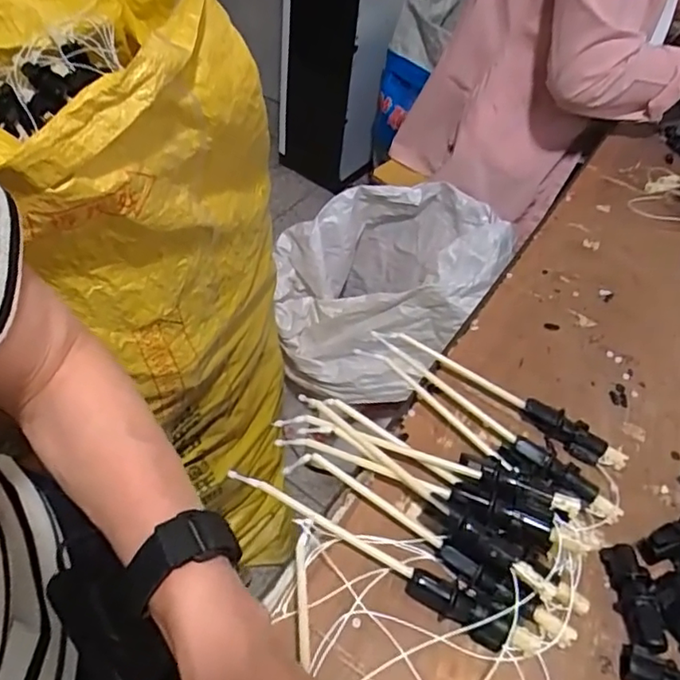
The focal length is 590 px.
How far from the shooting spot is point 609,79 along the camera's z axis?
69.9cm

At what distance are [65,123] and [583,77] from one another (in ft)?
1.999

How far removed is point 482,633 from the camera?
0.389 metres

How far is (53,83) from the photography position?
542mm

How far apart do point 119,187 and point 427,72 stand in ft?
3.460

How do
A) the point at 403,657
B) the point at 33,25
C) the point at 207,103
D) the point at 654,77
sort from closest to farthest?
the point at 403,657
the point at 207,103
the point at 33,25
the point at 654,77

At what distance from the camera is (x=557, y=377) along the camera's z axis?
0.533m

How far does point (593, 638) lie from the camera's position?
1.340ft

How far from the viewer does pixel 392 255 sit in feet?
3.404

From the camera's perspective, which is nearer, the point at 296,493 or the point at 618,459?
the point at 618,459

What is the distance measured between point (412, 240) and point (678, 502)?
63.0 centimetres

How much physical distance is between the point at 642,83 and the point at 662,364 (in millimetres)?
380

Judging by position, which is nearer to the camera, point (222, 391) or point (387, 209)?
point (222, 391)

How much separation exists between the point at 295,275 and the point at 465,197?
30.6cm

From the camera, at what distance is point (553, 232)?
2.193ft

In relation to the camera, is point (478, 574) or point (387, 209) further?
point (387, 209)

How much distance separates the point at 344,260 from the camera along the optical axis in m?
0.995

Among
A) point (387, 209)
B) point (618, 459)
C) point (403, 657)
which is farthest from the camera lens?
point (387, 209)

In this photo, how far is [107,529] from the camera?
30.8cm

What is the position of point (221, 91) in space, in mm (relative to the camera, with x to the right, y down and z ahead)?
(-90, -189, 430)

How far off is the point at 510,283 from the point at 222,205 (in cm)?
30.0

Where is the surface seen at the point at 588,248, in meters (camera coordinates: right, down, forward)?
(0.273, -0.103, 0.655)

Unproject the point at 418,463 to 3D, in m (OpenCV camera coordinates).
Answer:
(0.057, 0.090, 0.447)
